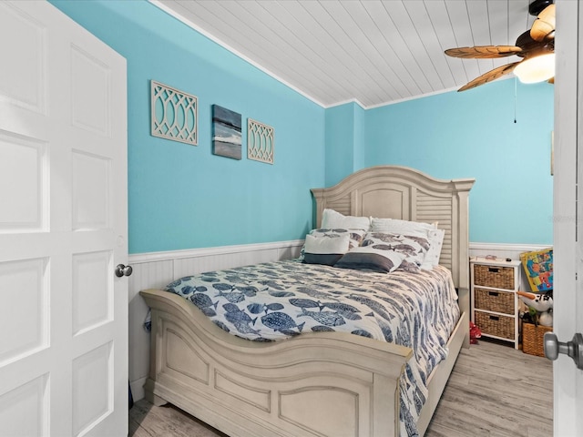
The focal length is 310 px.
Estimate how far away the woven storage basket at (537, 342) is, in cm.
260.4
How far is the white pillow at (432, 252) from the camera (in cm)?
285.2
